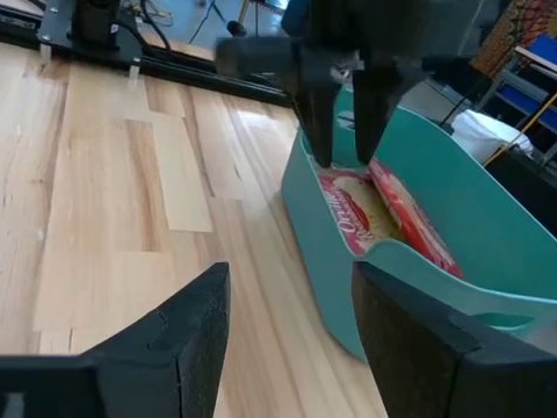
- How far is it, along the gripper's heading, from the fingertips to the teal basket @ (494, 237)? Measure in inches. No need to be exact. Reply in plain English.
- The gripper's remaining advance to be level with the teal basket @ (494, 237) is 9 in.
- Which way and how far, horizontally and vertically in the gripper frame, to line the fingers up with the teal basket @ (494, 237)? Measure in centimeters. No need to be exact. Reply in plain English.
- Aligning the claw with the teal basket @ (494, 237) in gripper coordinates takes 21 cm to the right and 9 cm down.
